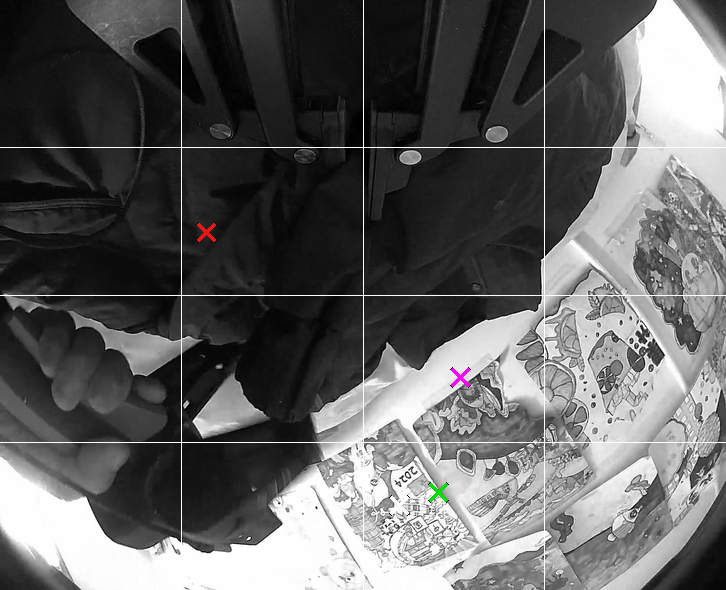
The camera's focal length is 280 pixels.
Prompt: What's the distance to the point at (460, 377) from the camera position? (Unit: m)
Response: About 0.514m.

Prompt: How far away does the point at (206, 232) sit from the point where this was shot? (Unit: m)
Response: About 0.151m.

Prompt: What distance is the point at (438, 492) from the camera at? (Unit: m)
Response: About 0.448m.

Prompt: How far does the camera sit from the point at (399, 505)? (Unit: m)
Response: About 0.476m.

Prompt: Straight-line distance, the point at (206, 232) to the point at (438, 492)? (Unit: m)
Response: About 0.611m.

